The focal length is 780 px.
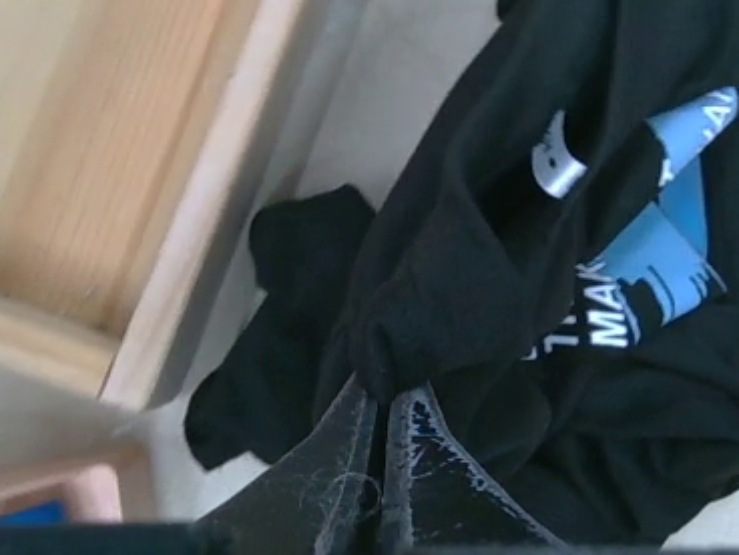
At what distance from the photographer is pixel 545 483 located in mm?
291

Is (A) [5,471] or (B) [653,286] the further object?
(A) [5,471]

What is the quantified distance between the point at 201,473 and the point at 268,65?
16.4 cm

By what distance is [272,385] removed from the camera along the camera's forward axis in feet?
0.95

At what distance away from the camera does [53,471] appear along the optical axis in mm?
282

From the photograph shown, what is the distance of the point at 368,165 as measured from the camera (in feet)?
1.09

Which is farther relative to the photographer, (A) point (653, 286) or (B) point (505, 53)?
(A) point (653, 286)

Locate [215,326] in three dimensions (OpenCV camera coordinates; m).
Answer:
(-0.062, 0.020, 0.328)

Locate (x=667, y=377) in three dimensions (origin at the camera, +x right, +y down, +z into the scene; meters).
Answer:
(0.107, 0.036, 0.274)

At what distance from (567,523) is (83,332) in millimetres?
193

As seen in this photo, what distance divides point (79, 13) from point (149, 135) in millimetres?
59

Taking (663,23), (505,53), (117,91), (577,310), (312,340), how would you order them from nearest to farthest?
(505,53), (663,23), (577,310), (312,340), (117,91)

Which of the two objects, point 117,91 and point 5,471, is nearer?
point 5,471

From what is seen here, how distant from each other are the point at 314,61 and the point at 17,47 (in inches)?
4.76

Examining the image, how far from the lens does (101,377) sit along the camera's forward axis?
0.27 m

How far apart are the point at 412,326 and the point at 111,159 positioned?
231 mm

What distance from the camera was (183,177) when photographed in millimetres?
326

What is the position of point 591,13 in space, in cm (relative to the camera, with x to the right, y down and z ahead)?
(6.3, -7.6, 21.7)

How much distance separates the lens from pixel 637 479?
28.5cm

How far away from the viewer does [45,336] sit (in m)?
0.28

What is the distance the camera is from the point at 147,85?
32.8 cm

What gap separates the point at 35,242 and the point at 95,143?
4.6 cm

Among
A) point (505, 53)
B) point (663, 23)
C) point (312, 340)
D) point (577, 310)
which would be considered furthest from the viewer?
point (312, 340)
